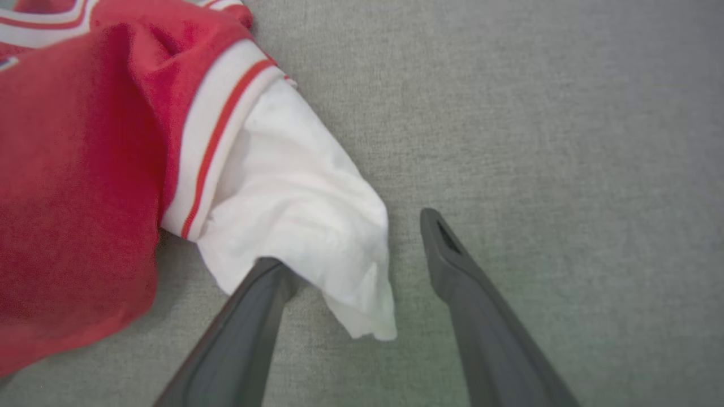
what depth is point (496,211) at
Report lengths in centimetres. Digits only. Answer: 11.5
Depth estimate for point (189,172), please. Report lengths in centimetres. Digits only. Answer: 10.4
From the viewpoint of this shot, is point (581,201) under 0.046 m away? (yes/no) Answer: no
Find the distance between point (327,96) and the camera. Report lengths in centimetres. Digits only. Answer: 14.1
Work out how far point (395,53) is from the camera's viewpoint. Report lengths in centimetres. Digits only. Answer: 14.4
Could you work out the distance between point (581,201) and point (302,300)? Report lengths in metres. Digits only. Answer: 0.123
